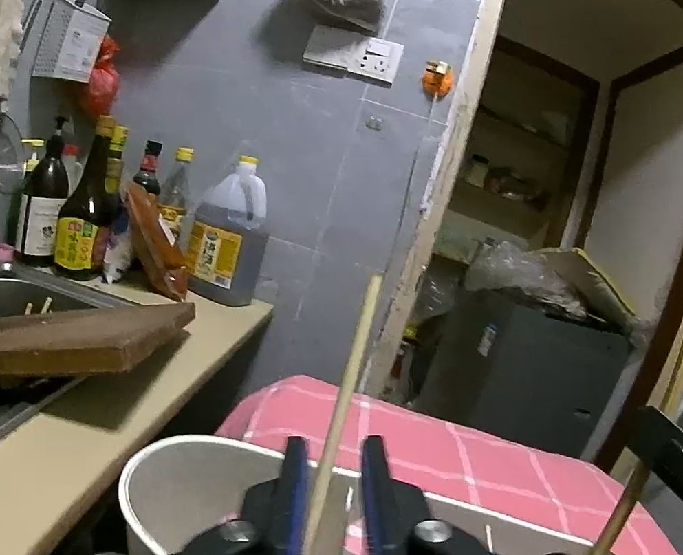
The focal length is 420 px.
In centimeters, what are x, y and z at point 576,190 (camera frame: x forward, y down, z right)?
(184.6, -47.3, 116.1)

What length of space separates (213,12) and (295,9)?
0.552ft

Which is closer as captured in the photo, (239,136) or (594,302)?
(239,136)

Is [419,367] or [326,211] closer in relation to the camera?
[326,211]

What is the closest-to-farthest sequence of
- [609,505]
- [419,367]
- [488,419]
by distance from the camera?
[609,505] < [488,419] < [419,367]

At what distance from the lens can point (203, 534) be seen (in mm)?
69

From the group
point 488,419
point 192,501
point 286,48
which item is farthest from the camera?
point 488,419

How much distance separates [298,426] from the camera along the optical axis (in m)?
0.36

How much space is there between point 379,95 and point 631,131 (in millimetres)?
1473

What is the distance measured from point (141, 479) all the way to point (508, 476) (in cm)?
37.9

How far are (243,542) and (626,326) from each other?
1.45 meters

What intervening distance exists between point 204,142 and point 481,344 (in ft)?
3.21

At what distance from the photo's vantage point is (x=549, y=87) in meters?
1.88

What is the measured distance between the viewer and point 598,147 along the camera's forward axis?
1760mm

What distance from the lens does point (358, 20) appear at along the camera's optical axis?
0.68 metres

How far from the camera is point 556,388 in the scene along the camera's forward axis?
1.15 meters

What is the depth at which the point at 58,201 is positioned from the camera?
588 millimetres

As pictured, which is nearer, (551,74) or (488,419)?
(488,419)

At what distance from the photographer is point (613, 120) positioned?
5.452 feet

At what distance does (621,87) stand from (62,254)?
2.28 meters

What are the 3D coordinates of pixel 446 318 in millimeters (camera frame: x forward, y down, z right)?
(1622, 153, 414)

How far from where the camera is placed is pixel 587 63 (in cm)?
172.6

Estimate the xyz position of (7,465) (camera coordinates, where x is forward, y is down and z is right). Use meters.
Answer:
(0.196, 0.116, -0.226)
